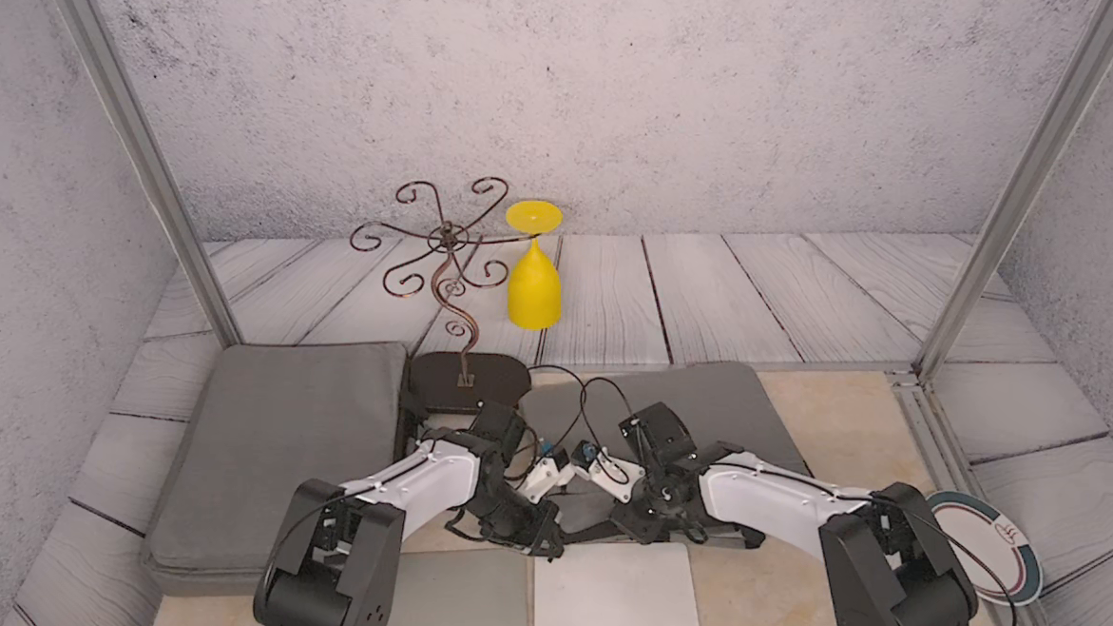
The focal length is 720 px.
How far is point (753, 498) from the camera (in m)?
0.666
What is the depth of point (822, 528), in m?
0.565
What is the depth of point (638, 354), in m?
1.260
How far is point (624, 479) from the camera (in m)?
0.899
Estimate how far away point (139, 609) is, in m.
0.957
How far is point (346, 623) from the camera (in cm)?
55.0
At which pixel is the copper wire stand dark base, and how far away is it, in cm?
(467, 380), 119.2 cm
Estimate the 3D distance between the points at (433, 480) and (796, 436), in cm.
65.4
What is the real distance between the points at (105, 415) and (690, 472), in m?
0.711
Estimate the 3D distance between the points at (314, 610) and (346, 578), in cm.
3.5
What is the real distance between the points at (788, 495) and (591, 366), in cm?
67.4
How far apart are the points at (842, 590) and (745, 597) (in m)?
0.411
